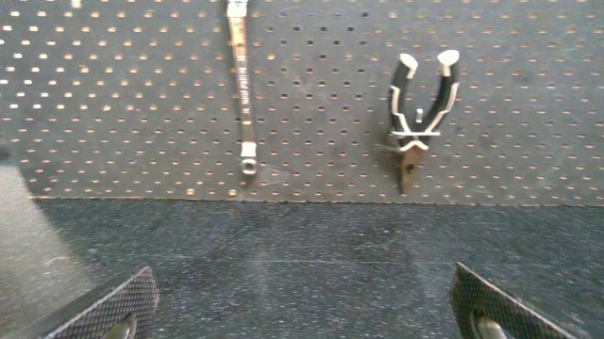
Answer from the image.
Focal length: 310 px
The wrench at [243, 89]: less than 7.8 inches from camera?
No.

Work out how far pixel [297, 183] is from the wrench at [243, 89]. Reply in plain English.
Estimated: 5.0 inches.

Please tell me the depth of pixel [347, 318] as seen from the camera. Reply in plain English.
Around 9.7 inches.

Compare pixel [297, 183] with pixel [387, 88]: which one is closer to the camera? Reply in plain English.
Closer: pixel [387, 88]

